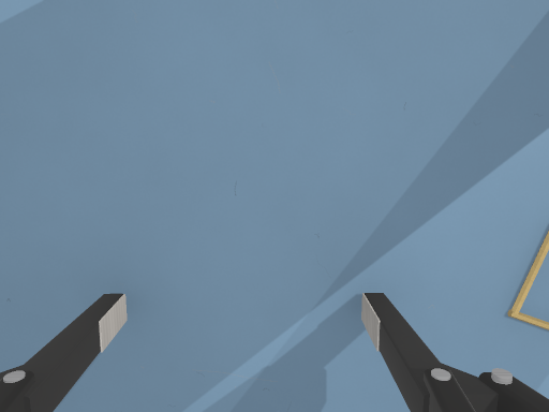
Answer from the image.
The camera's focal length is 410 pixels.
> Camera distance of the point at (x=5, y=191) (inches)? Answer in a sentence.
The camera is 6.3 in from the point at (x=5, y=191).
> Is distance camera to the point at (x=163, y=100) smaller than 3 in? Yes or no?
no
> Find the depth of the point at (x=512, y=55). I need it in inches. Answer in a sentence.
The camera is 5.9 in from the point at (x=512, y=55).
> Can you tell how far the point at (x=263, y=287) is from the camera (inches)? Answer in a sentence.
The depth is 6.5 in.
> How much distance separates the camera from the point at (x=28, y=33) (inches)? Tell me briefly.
Roughly 5.9 in.
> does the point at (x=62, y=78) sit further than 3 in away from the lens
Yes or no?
yes
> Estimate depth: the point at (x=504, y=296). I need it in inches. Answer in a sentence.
It's 6.5 in away.
